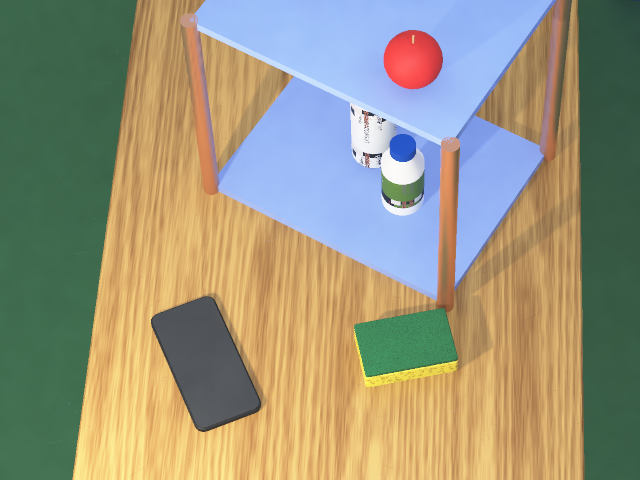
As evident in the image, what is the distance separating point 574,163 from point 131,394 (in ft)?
1.944

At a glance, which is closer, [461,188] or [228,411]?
[228,411]

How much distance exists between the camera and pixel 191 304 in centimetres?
236.5

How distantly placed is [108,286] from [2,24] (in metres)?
1.514

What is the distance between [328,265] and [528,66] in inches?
14.72

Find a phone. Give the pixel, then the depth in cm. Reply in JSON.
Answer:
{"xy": [205, 364], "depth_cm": 232.2}

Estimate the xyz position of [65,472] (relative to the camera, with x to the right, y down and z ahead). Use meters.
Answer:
(-0.402, 0.368, 3.297)

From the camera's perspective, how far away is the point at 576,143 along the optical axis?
2.479 meters

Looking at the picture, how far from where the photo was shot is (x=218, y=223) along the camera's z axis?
243.4 cm

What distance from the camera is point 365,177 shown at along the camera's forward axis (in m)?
2.450

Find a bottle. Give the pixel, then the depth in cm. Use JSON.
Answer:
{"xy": [402, 176], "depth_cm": 235.6}

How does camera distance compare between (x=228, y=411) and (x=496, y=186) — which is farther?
(x=496, y=186)

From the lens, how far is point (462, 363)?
2.321m

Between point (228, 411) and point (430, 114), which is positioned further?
point (228, 411)

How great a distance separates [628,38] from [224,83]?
1.374 metres

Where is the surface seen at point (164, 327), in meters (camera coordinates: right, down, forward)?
(-0.175, 0.099, 2.350)

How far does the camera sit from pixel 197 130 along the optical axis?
2353 mm

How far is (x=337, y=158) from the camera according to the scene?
8.092 feet

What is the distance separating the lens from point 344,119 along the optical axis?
2497 millimetres
